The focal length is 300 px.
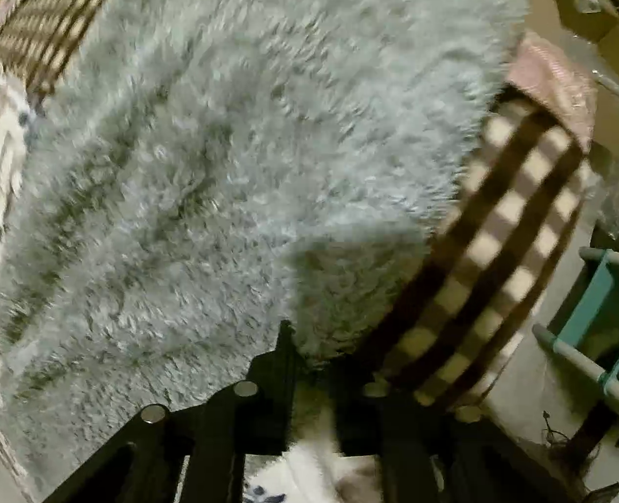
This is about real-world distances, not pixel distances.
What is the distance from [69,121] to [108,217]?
2.60 inches

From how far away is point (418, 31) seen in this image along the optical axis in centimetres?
8.8

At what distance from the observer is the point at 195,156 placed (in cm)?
10.7

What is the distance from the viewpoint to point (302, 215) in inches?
4.29

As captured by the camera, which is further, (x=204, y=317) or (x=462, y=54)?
(x=204, y=317)

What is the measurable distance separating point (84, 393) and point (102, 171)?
0.138 meters

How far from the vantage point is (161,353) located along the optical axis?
127 millimetres

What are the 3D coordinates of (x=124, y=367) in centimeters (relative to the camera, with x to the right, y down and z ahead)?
(-10.0, 6.2, 13.0)

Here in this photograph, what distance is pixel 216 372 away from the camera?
0.122m

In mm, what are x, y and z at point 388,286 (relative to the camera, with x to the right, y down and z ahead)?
(30, 13, 109)

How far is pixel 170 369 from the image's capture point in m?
0.125

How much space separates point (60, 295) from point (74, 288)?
0.016 metres

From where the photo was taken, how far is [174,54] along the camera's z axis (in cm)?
10.0

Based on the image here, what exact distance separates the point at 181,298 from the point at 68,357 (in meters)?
0.111

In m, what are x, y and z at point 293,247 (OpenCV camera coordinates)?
(-0.006, -0.002, 0.112)

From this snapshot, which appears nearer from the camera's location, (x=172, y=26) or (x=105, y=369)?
(x=172, y=26)

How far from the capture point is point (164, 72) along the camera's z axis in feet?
0.335

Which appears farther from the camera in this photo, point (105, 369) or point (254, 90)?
point (105, 369)

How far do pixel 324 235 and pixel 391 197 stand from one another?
1.10 inches

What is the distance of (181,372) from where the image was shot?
124 mm

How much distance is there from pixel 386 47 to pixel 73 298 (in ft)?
0.641
